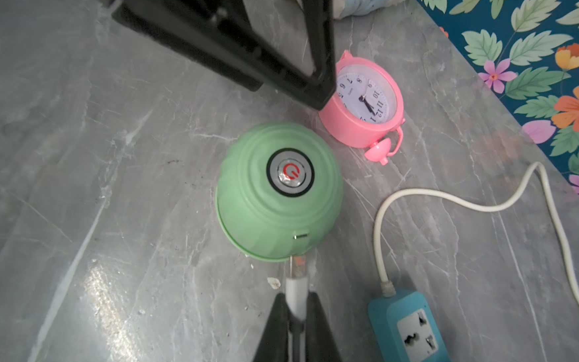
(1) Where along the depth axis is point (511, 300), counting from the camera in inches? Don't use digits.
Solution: eleven inches
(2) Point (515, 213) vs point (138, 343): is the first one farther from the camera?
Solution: yes
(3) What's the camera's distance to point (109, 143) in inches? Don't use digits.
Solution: eight inches
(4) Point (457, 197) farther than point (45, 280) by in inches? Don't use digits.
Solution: five inches
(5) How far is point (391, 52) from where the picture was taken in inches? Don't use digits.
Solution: fifteen inches
